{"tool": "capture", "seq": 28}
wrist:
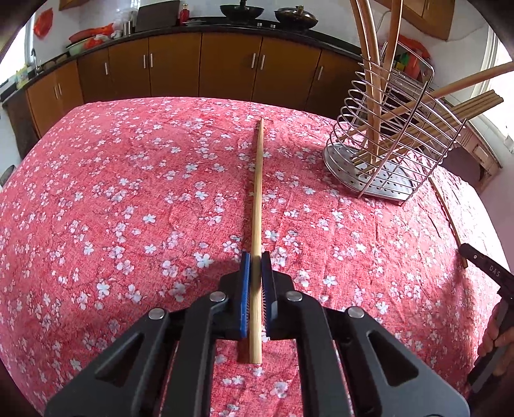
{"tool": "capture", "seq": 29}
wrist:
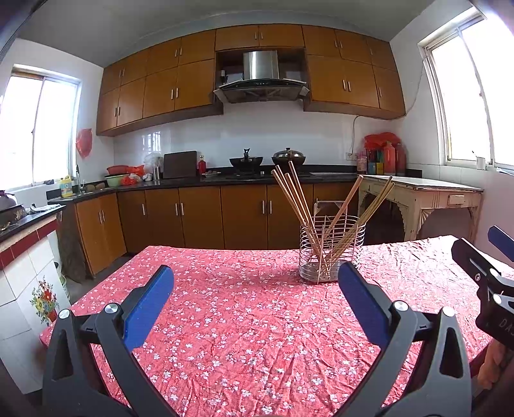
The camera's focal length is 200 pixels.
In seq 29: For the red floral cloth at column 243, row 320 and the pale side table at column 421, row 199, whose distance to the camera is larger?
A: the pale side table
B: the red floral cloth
A: the pale side table

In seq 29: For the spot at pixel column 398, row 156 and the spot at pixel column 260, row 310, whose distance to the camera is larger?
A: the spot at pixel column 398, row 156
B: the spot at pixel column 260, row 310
A: the spot at pixel column 398, row 156

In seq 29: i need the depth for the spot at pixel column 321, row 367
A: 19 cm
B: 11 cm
A: 19 cm

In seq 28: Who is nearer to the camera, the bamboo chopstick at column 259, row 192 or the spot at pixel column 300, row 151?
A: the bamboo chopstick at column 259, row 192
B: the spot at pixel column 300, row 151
A: the bamboo chopstick at column 259, row 192

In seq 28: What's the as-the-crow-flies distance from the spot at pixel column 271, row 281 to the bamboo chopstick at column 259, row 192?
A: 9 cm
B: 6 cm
A: 9 cm

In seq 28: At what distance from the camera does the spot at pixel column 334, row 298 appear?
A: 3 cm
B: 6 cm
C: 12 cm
C: 12 cm

